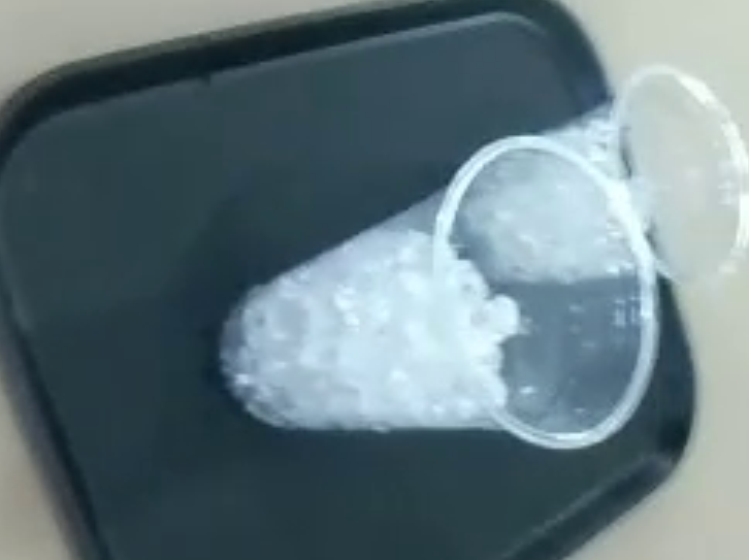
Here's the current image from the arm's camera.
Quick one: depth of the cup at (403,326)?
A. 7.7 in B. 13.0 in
B. 13.0 in
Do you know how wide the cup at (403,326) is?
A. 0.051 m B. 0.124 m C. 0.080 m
C. 0.080 m
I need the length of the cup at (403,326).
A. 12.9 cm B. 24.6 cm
A. 12.9 cm
